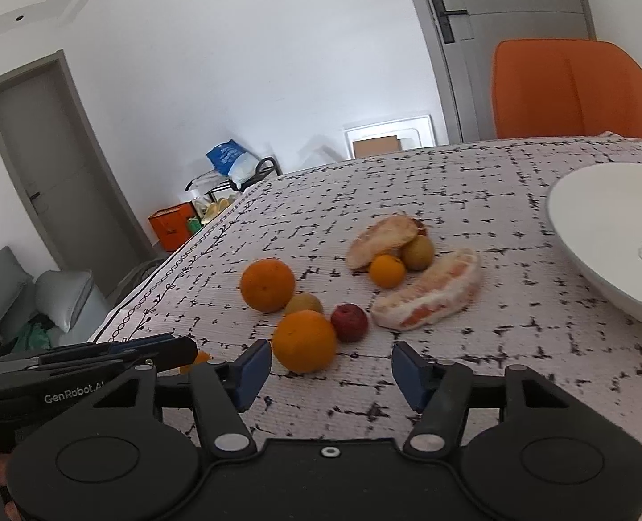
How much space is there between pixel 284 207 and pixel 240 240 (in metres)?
0.080

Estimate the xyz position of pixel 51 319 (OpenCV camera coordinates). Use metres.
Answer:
(-1.379, 0.290, 1.261)

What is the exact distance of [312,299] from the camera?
22.5 cm

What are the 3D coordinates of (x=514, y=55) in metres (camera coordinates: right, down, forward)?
(0.398, -0.432, 0.510)

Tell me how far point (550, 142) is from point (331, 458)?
0.484 m

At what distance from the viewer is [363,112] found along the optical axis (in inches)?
63.07

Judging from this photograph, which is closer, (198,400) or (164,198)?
(198,400)

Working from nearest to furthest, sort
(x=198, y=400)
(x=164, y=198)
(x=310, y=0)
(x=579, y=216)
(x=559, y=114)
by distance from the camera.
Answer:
(x=198, y=400), (x=579, y=216), (x=559, y=114), (x=310, y=0), (x=164, y=198)

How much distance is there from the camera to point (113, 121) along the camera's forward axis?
6.997 ft

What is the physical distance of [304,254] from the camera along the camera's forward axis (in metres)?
0.304

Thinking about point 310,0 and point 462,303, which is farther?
point 310,0

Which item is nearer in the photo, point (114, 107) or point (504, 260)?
point (504, 260)

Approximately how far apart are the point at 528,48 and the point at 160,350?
0.816 meters

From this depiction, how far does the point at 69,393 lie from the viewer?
0.119 meters

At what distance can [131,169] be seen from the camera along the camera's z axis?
2.358 m

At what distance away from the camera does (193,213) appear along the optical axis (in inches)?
87.20

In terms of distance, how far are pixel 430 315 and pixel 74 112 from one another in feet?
9.451

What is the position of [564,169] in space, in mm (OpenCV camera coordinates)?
(267, -103, 286)

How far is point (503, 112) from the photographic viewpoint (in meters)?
0.521

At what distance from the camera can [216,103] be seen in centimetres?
182.9

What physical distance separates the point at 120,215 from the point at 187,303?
101.22 inches

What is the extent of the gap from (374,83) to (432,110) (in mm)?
318

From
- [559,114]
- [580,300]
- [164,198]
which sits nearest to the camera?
[580,300]
